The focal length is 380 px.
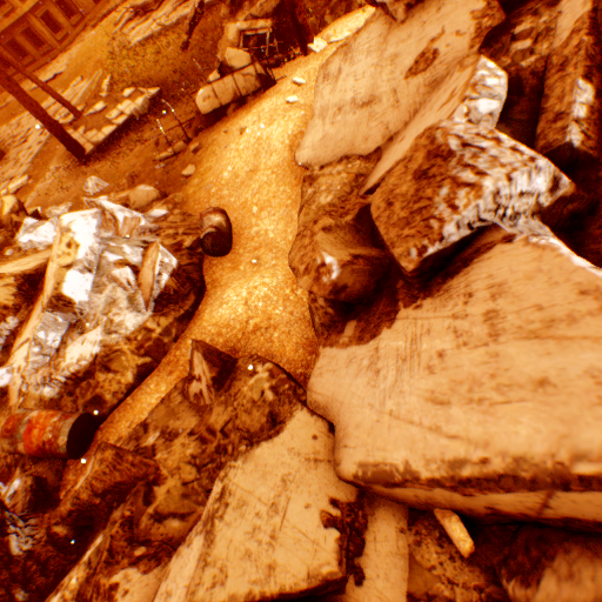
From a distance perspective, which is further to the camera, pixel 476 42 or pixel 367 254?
pixel 476 42

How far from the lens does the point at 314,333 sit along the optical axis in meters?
5.02

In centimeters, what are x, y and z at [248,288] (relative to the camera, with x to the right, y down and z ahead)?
(-80, -20, 570)

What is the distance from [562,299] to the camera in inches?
83.7

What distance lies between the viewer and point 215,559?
2.72 metres

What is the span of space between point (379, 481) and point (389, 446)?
277 millimetres

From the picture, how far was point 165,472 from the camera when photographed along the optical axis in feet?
13.1

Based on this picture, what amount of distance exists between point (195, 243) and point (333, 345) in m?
3.72

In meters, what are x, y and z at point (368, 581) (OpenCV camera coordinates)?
(0.47, 1.97, 2.74)

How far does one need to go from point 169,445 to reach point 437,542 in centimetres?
290

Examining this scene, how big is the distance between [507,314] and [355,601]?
7.27 feet

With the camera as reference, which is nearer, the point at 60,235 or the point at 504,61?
the point at 504,61

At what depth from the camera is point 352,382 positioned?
355 cm

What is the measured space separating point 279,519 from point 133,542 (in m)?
1.64

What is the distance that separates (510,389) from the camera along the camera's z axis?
2.13 meters

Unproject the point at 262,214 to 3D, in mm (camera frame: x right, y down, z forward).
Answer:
(-687, -1554, 6652)

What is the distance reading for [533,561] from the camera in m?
2.27

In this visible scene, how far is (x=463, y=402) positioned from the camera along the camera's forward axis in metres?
2.36

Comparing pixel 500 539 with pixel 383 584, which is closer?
pixel 500 539

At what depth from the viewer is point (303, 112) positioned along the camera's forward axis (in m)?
7.28

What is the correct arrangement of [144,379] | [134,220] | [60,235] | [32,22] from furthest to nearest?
[32,22], [134,220], [60,235], [144,379]

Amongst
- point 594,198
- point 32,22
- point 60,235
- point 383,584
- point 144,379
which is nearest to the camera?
point 383,584

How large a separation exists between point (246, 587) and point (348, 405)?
1511 mm
